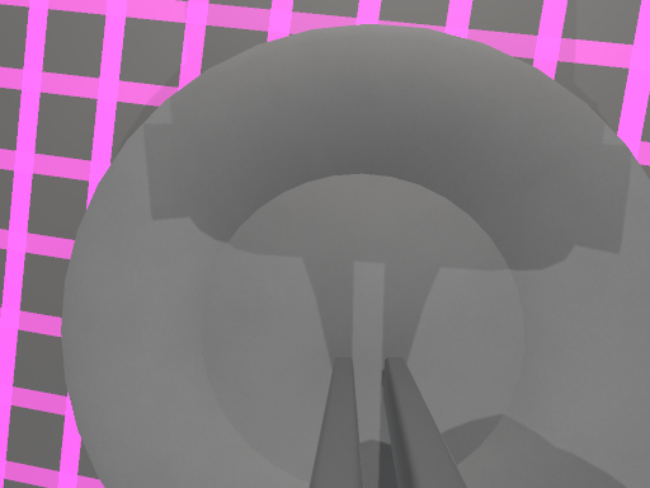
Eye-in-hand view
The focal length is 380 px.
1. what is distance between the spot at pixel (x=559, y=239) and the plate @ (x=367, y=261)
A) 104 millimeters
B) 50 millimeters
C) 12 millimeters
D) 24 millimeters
B)
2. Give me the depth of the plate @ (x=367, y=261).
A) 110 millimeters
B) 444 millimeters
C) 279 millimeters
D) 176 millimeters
A)
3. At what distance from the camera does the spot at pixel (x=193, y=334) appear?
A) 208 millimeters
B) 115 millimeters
B)
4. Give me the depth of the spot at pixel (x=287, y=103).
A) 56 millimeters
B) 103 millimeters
B)
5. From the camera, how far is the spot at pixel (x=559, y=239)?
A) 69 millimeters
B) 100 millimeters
B)
